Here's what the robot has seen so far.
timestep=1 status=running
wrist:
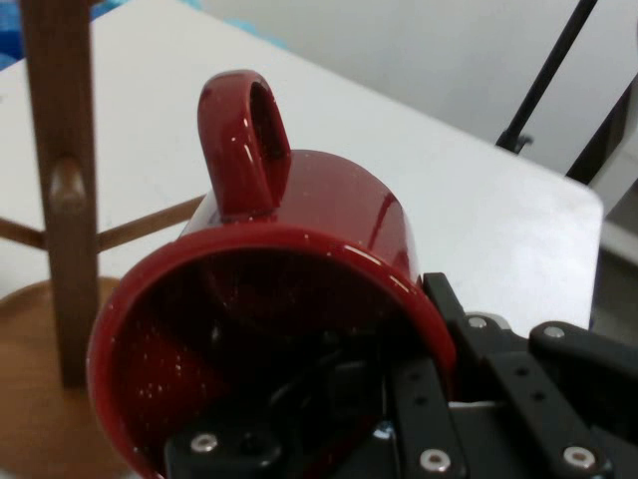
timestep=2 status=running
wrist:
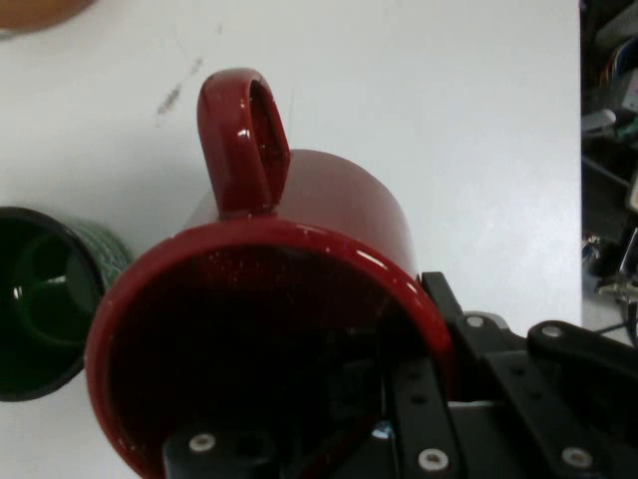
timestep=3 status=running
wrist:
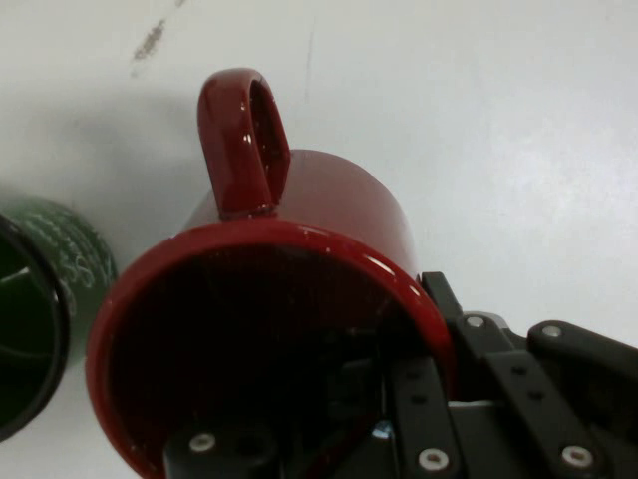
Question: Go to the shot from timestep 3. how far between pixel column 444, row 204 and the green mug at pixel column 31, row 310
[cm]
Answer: 20cm

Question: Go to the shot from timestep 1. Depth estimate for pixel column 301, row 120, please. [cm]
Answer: 64cm

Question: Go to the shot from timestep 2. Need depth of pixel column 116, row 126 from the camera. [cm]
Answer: 35cm

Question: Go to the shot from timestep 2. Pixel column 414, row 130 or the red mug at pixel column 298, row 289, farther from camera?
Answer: pixel column 414, row 130

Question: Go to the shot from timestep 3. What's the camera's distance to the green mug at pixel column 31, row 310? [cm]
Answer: 28cm

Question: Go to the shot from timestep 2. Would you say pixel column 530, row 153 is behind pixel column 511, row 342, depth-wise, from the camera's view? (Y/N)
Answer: Y

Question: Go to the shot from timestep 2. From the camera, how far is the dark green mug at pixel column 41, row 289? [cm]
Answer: 35cm

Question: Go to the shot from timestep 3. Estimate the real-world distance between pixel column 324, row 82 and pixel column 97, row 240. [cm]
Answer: 12cm

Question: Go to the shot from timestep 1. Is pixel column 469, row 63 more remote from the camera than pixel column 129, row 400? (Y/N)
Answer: Y

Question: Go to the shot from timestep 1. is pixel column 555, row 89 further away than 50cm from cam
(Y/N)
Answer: Y

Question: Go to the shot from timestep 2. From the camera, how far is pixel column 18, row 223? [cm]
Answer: 30cm

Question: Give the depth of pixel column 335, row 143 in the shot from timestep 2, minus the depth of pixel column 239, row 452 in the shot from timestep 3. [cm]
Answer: 25cm

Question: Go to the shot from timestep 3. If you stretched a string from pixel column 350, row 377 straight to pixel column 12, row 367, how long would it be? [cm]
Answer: 20cm

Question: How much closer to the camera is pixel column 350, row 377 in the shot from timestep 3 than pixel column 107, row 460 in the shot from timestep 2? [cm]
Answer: 23cm

